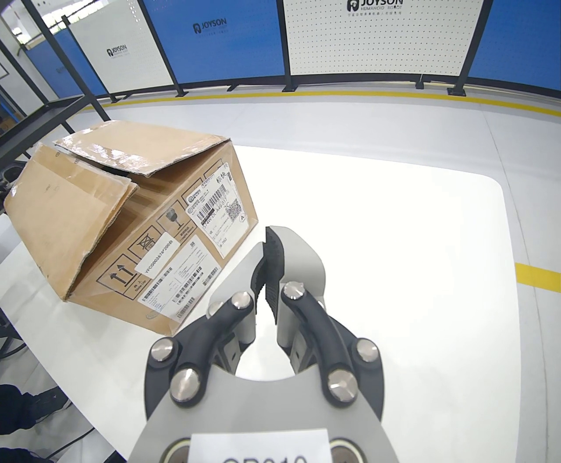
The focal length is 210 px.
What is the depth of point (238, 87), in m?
2.43
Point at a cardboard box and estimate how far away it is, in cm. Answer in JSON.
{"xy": [135, 248], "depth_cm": 20.7}
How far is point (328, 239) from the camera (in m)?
0.34
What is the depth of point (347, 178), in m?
0.41
